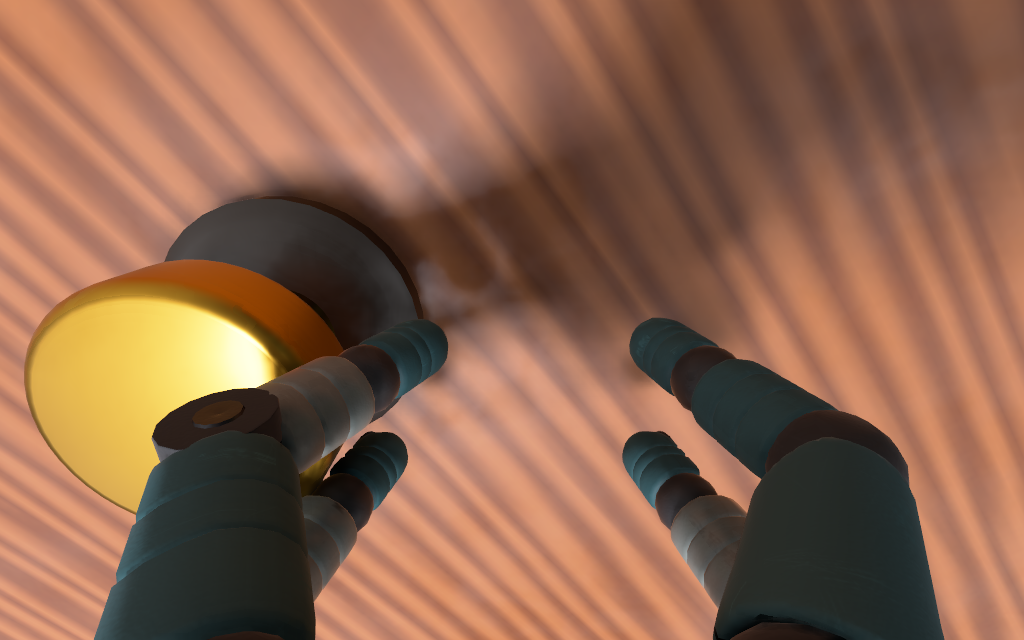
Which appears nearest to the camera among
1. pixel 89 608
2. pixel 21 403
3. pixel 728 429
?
pixel 728 429

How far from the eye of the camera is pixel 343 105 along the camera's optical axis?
130 mm

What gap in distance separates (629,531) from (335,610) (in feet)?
0.49

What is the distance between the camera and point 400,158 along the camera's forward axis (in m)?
0.14

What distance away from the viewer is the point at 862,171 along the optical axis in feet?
0.45

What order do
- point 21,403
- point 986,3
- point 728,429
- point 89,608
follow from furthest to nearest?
point 89,608 > point 21,403 > point 986,3 > point 728,429

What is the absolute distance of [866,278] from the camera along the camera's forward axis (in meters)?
0.15

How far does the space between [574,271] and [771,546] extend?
108 mm

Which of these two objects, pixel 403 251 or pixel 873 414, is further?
pixel 873 414

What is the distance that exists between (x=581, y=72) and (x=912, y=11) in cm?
9.3

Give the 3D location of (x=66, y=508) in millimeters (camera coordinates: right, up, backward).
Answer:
(-194, -82, -189)

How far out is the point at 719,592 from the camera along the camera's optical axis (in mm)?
90

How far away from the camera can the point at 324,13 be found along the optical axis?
12.2cm

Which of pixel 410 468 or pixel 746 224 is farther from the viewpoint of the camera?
pixel 410 468

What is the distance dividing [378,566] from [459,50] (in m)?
0.21

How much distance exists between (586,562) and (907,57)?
0.713 feet

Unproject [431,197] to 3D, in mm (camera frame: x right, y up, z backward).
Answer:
(-26, 40, -140)

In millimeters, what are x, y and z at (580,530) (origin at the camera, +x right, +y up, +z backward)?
(30, -94, -193)

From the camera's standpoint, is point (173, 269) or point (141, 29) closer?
point (173, 269)

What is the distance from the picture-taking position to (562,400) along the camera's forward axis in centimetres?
16.8

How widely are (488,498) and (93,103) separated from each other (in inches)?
7.52

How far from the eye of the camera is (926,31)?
0.12 m

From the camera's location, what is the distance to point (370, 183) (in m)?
0.14
